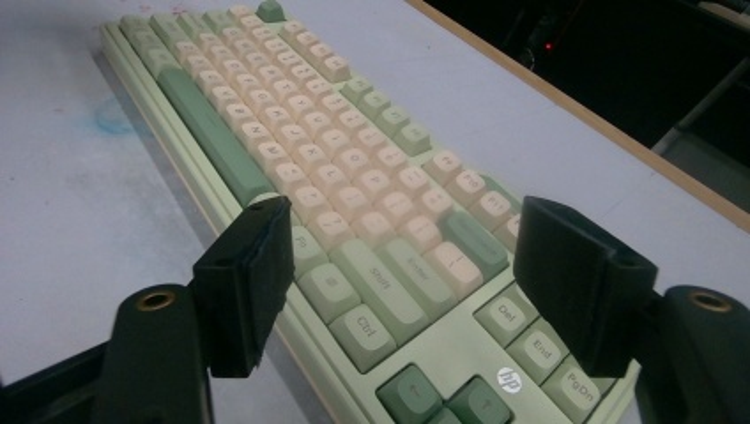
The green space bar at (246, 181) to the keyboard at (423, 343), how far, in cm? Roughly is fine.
~11 centimeters
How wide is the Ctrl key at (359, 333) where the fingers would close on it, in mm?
~16 millimeters
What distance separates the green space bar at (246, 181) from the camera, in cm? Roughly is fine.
~19 centimeters
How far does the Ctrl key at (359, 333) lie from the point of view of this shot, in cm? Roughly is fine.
~15 centimeters
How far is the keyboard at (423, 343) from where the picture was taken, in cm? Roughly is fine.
~16 centimeters
